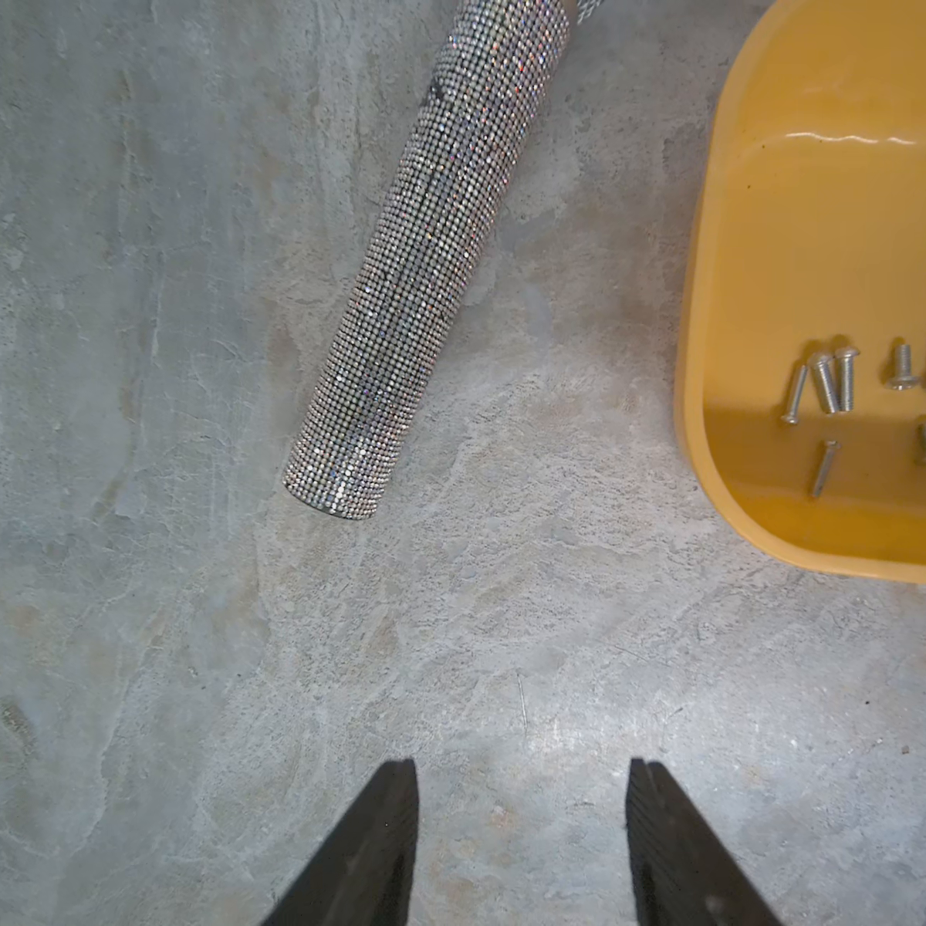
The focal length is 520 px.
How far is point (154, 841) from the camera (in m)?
0.250
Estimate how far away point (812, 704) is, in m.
0.226
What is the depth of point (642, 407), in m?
0.217
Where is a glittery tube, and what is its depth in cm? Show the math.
Position in the image: (506, 43)
Endpoints: (379, 219), (477, 262)
Apparent size = √((477 − 379)² + (262 − 219)²) = 107 px
Actual size ≈ 3.6 cm
Depth = focal length × actual size / apparent size = 520 × 3.6 / 107 = 17.5 cm
